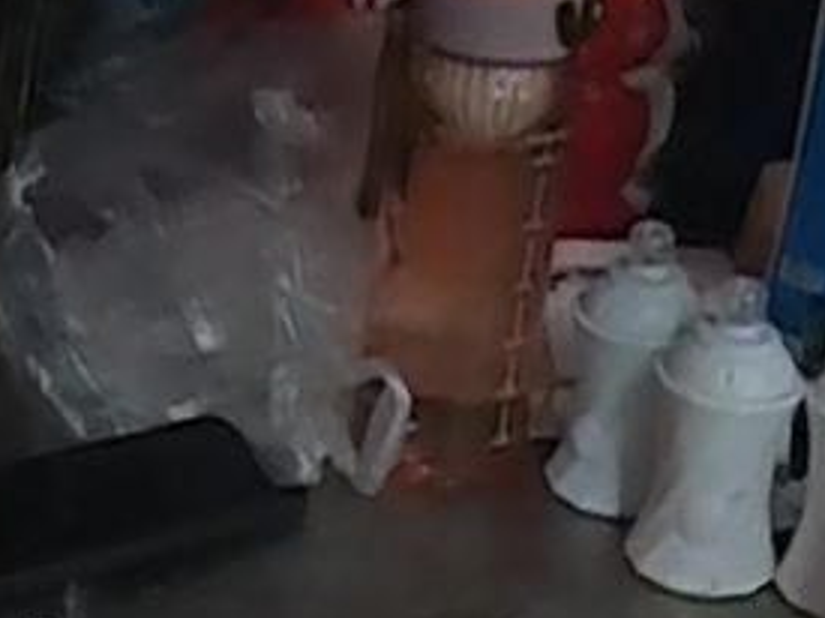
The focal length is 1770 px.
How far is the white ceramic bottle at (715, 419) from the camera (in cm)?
67.6
